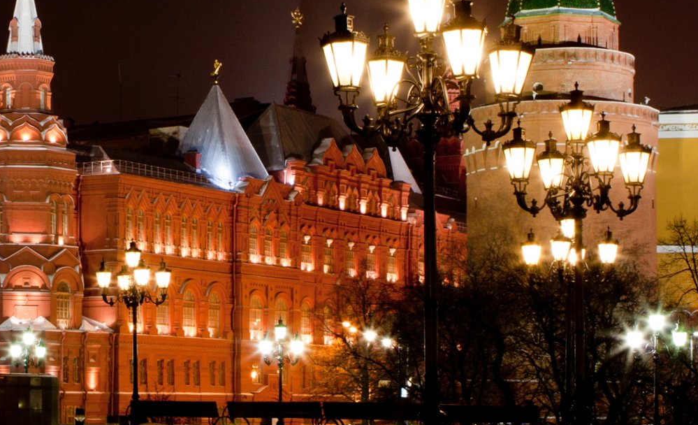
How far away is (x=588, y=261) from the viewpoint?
65.8 meters

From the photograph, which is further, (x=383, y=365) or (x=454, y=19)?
(x=383, y=365)

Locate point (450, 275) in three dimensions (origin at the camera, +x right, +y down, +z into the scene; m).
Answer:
(4.38, 2.70, 76.41)

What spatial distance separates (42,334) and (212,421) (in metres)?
33.4

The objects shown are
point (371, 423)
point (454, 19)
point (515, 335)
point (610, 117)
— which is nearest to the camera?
point (454, 19)

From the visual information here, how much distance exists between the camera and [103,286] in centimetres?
4198

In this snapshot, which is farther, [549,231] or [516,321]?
[549,231]

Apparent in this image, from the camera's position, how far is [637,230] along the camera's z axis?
75598 millimetres

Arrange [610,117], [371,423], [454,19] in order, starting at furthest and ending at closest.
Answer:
1. [610,117]
2. [371,423]
3. [454,19]

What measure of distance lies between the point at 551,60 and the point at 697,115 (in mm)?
7197

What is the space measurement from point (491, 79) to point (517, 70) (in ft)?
1.23

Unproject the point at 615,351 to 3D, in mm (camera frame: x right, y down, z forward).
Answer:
(8768, 4570, 58370)

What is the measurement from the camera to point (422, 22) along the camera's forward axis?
60.6 ft

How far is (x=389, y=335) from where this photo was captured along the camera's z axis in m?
70.6

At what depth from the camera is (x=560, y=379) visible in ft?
158

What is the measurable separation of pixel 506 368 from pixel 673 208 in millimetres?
14751

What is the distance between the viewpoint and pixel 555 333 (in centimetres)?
5745

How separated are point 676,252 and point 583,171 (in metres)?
51.6

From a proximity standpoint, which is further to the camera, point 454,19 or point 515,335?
point 515,335

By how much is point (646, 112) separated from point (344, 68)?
201ft

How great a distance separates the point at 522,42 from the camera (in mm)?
19405

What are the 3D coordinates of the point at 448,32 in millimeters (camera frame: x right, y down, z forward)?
(1027, -1862, 18153)

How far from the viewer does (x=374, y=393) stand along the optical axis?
74.6m
